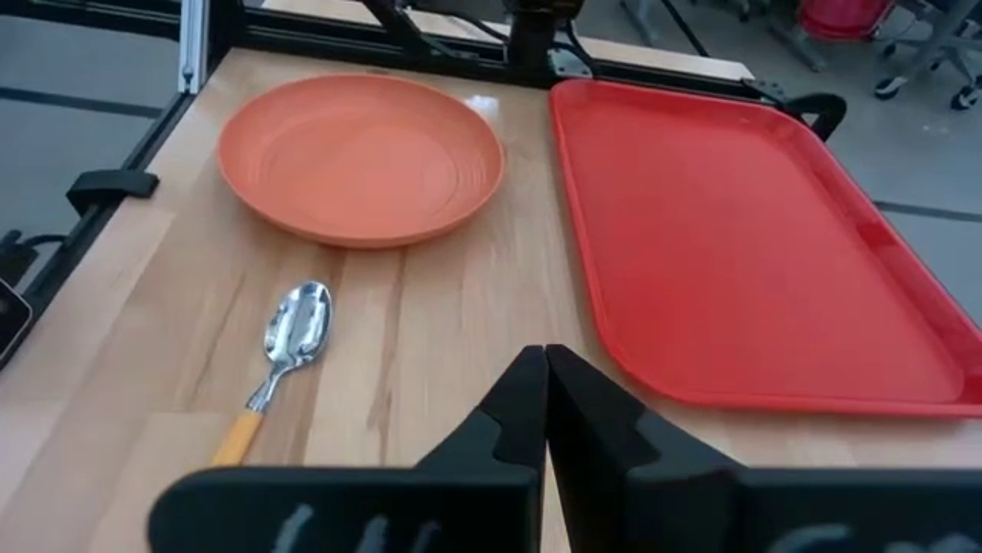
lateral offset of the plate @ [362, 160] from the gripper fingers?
13.3 centimeters left

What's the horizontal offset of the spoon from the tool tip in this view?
13.9 centimeters left

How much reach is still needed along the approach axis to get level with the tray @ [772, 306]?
29.4 centimeters

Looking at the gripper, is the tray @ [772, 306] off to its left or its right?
right

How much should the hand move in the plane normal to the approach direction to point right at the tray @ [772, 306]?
22.9 centimeters right, then 11.5 centimeters down

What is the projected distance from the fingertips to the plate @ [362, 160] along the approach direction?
37.5 centimeters

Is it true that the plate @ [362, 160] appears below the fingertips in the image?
no

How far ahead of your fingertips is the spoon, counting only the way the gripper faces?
19.7 centimeters

